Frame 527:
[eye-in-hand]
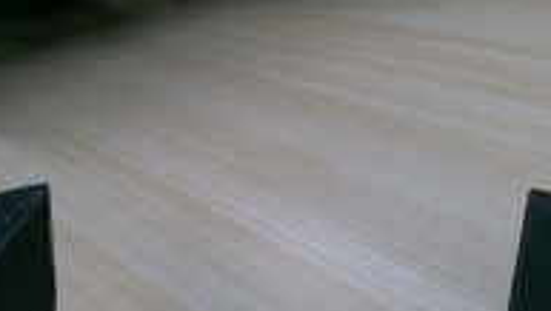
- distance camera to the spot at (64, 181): 205 millimeters
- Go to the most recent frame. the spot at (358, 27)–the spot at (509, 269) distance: 103 millimeters
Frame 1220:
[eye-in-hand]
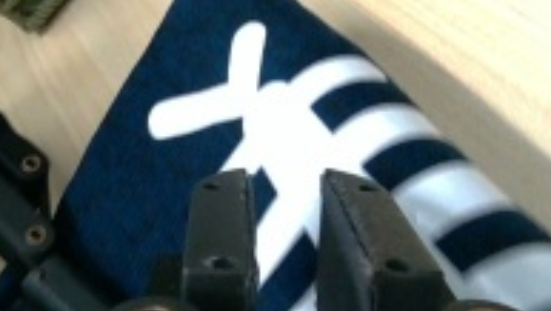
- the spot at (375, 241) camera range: 80 millimeters
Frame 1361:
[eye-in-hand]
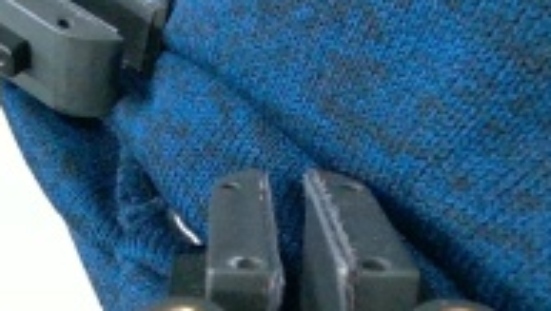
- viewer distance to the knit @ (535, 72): 115 millimeters
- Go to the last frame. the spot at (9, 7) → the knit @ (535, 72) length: 108 millimeters
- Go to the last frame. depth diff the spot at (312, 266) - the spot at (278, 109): -50 millimeters
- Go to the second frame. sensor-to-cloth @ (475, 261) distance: 100 millimeters
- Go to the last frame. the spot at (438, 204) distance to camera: 107 millimeters
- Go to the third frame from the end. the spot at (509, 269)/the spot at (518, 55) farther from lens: the spot at (518, 55)
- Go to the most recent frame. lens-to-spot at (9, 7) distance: 134 millimeters
